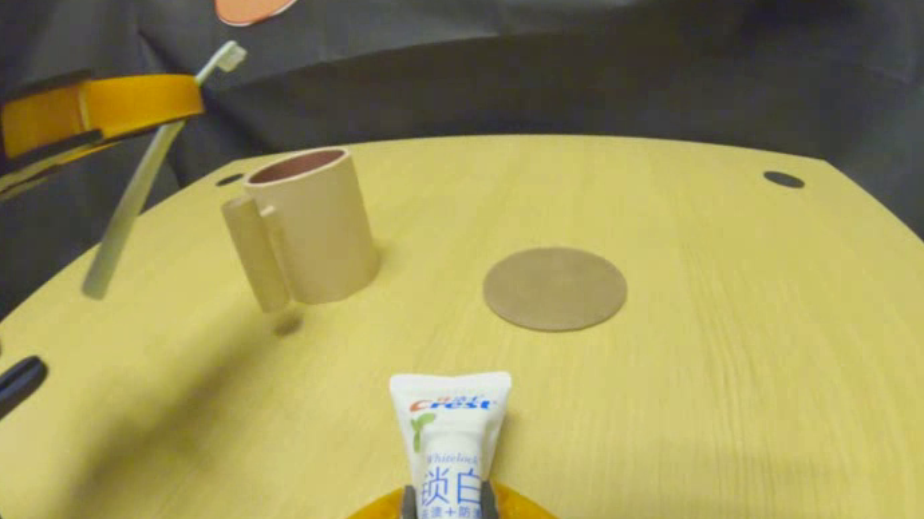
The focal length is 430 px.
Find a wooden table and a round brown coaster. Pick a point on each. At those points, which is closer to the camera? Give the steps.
Wooden table: at (804, 372), depth ≈ 18.1 cm
Round brown coaster: at (555, 288), depth ≈ 27.6 cm
Depths: 18.1 < 27.6
Answer: wooden table
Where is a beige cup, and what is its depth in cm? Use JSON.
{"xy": [305, 226], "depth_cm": 25.7}
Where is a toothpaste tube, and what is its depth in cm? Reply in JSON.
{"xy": [449, 439], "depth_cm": 14.5}
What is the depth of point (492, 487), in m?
0.127
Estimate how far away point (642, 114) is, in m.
0.547
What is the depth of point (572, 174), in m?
0.454
